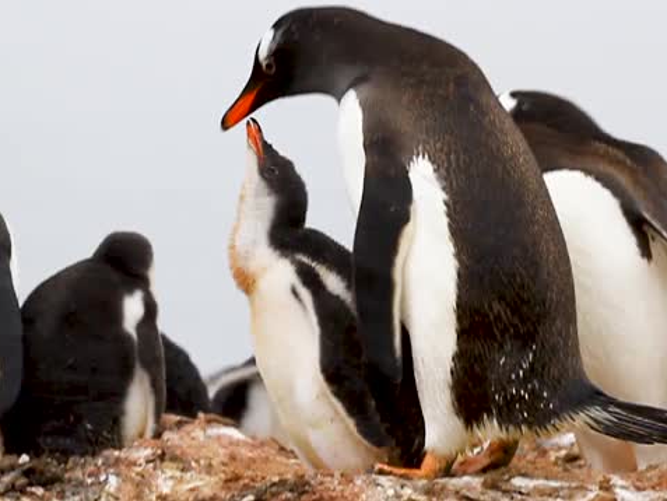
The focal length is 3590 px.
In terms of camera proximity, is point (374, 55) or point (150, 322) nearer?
point (374, 55)

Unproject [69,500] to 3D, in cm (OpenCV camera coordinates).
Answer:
(-73, 69, 989)

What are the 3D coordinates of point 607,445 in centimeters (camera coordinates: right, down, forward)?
(80, 57, 1050)

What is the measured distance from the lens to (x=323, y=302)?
1056cm

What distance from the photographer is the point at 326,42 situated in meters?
10.1

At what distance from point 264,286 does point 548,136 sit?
101cm

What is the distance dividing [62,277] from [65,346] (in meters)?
0.48

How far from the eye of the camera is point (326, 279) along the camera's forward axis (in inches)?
419

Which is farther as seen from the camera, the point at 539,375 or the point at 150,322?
the point at 150,322

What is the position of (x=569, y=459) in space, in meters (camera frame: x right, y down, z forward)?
(0.77, 0.68, 11.69)

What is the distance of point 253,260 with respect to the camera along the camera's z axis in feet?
36.1

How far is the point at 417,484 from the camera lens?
28.5 ft

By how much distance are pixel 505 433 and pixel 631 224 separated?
1.56m

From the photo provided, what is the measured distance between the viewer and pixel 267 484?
8.84 m

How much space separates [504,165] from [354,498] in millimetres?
1186

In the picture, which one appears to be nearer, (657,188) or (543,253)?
(543,253)

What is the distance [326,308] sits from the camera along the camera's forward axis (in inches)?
414

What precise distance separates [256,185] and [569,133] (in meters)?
0.99

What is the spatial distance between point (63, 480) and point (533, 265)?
70.8 inches

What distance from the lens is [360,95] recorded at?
376 inches

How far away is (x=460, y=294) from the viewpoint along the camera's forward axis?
889 cm
